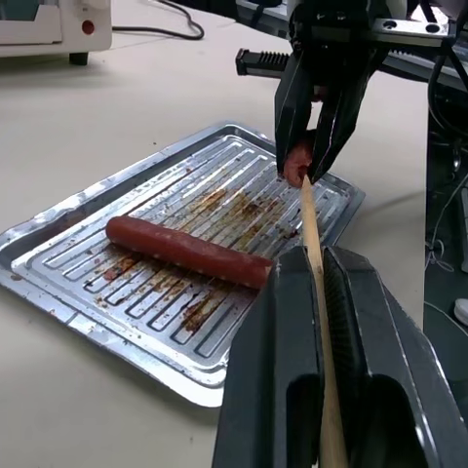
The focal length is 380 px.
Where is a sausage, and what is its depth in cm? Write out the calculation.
Location: (166, 244)
Opposite edges: (182, 267), (192, 236)
Size in the image = √((192 − 182)² + (267 − 236)²) = 33 px
Actual size ≈ 1.7 cm
Depth = focal length × actual size ÷ size in the image = 380 × 1.7 ÷ 33 = 19.6 cm
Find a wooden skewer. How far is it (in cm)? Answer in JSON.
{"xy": [331, 431], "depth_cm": 6.5}
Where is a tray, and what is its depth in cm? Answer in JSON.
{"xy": [168, 319], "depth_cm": 16.9}
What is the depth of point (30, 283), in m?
0.164
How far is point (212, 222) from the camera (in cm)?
23.2
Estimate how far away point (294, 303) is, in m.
0.068
